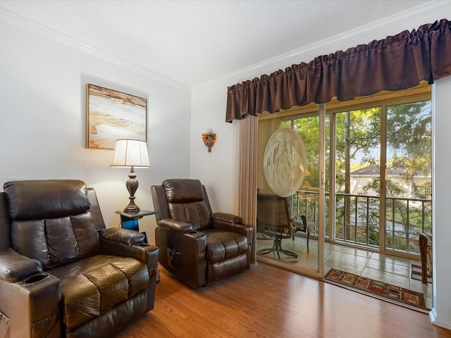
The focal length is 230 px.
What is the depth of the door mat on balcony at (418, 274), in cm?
280.3
